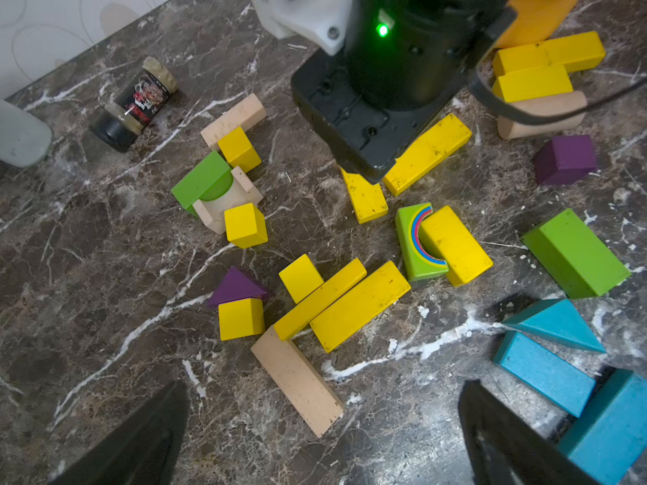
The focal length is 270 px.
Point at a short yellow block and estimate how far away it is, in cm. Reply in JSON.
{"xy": [375, 294], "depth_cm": 23.7}
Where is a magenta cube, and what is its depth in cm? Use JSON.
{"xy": [564, 160], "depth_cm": 22.6}
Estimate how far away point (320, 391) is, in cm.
22.5
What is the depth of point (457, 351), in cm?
23.0
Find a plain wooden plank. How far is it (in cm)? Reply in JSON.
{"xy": [289, 367], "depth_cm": 23.3}
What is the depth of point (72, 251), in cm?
31.5
